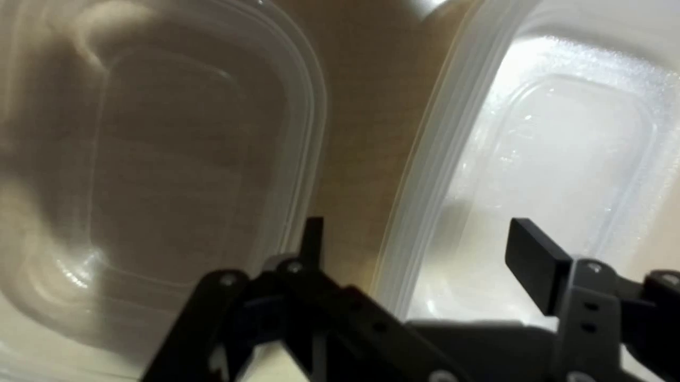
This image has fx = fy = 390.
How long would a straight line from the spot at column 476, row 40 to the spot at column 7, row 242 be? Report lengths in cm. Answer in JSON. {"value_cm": 27.7}
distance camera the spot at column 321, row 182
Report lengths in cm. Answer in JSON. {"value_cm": 21.8}
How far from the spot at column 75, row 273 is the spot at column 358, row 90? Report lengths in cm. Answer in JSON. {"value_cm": 19.6}
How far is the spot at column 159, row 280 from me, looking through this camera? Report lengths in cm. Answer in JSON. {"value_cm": 23.4}
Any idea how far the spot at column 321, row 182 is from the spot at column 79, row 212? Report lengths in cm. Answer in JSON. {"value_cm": 13.6}
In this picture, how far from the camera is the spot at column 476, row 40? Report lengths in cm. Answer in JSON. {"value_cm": 18.7}
